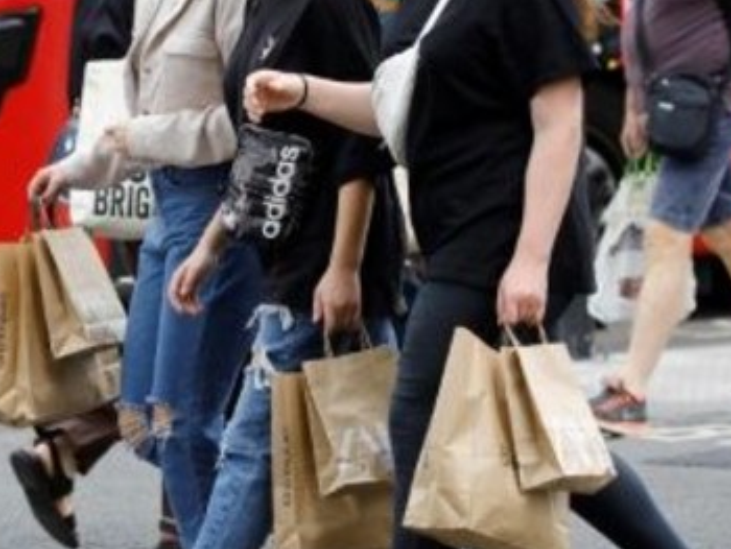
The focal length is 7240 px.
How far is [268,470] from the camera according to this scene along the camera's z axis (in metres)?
14.2

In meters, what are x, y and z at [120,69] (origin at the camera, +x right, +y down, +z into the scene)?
(-0.56, -0.46, 16.40)

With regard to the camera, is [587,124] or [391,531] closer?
[391,531]

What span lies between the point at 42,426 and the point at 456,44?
433 cm

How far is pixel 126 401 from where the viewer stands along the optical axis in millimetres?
15776

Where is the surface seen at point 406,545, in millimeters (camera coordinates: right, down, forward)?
(75, 500, 13332)

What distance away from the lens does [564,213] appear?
13.3 m

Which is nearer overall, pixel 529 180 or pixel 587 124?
pixel 529 180

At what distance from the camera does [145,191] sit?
18.0 metres

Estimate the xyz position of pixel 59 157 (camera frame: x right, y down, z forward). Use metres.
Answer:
(-0.79, -0.30, 18.71)

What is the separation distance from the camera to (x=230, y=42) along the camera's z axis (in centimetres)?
1507

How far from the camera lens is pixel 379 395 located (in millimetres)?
13854

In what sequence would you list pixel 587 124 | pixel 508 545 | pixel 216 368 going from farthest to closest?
1. pixel 587 124
2. pixel 216 368
3. pixel 508 545

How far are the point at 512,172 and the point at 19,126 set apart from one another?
12509 millimetres

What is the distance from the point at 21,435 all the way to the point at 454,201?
951 cm

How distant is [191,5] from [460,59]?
2.21 metres

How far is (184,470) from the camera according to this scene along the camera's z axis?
15426 mm

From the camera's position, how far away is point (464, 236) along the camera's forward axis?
13.2 metres

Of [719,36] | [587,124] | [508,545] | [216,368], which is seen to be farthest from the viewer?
[587,124]

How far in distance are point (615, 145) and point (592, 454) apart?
14.5m

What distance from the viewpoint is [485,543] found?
12779 mm

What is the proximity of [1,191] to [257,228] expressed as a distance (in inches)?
461
